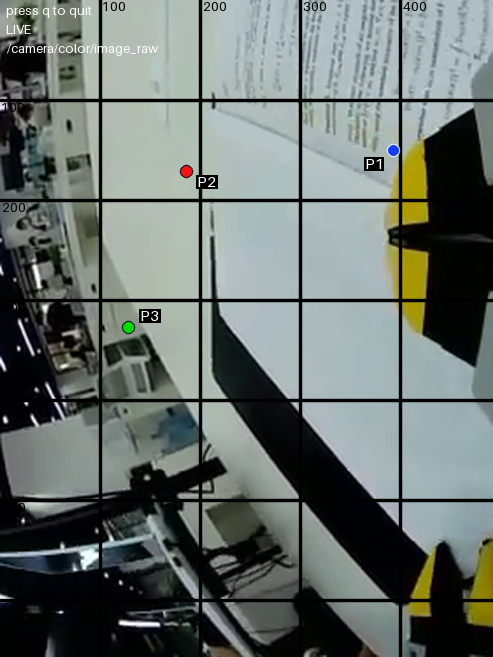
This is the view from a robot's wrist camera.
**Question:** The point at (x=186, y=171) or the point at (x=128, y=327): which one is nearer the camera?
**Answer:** point at (x=186, y=171)

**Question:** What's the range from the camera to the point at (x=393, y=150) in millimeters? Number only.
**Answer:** 113

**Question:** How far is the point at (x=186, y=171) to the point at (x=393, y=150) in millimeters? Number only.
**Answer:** 231

